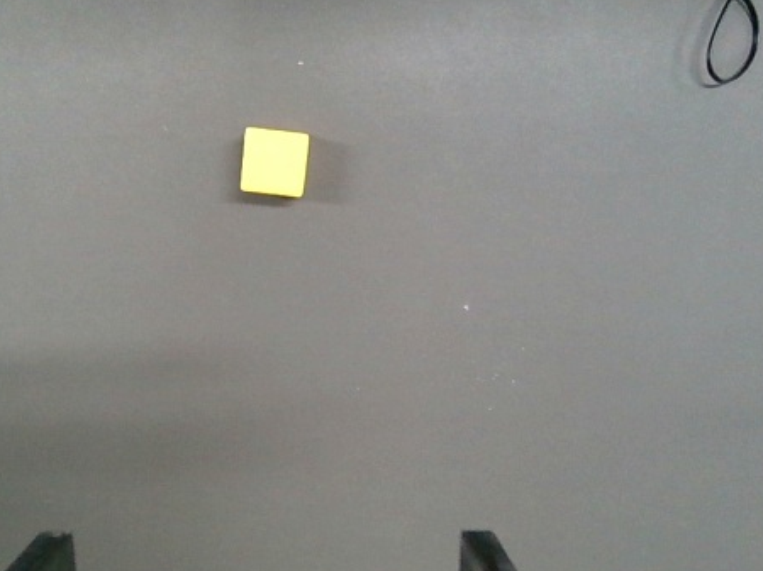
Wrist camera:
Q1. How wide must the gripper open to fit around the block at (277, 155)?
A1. 5.0 cm

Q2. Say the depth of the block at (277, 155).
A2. 52.3 cm

